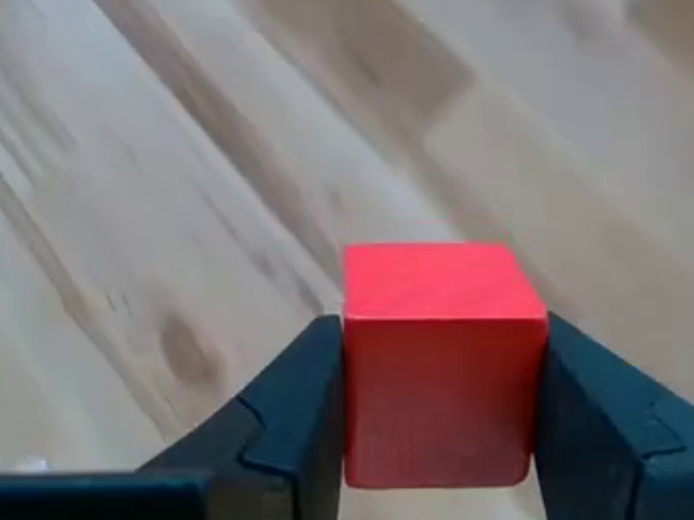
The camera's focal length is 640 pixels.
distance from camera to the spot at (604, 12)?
7.9 inches or so.
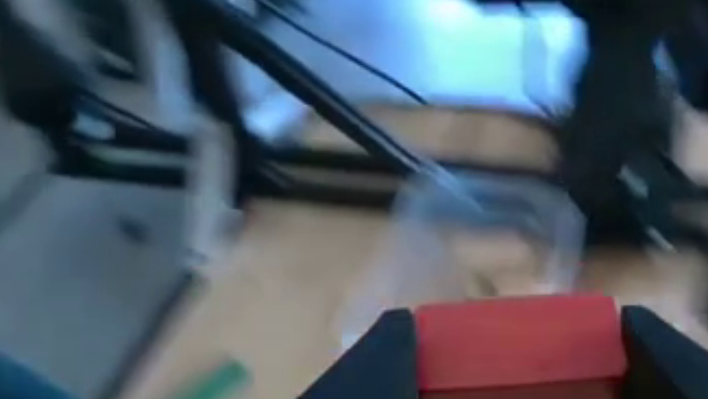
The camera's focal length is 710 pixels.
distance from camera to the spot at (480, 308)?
4.0 inches or so.
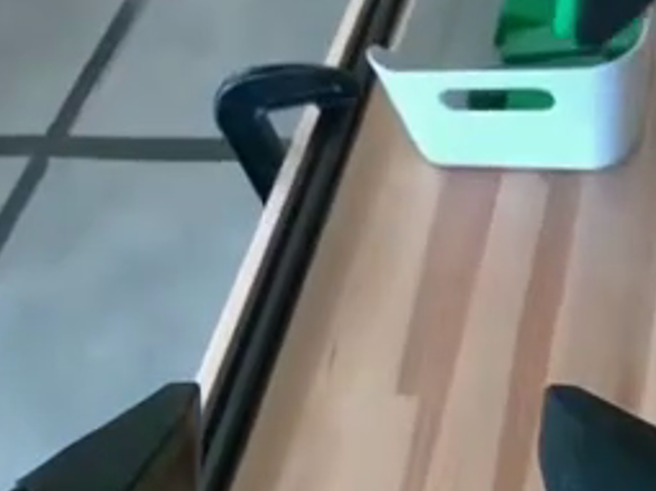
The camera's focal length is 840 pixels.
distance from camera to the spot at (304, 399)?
16.9 inches or so.
